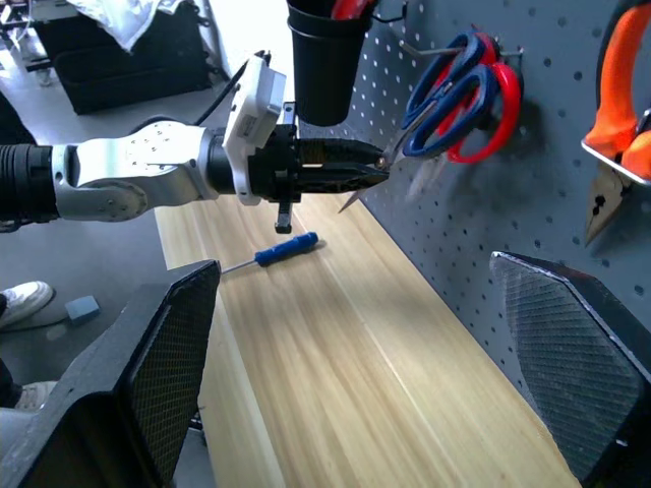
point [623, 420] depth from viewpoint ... 6 cm
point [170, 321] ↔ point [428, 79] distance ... 29 cm
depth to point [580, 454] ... 7 cm
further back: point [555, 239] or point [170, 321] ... Point [555, 239]
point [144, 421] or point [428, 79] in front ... Point [144, 421]
